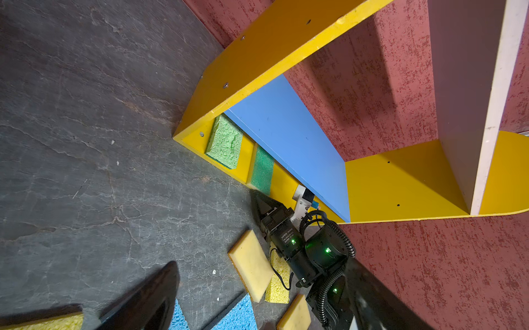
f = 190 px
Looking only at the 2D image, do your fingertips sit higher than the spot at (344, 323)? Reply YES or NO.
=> YES.
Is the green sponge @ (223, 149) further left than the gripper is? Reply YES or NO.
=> YES.
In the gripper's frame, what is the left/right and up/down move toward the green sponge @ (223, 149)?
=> Left 7.6cm and down 5.9cm.
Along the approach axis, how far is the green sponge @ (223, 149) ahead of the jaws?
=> 29.5cm.
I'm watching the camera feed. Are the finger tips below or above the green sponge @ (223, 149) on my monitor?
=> Below.
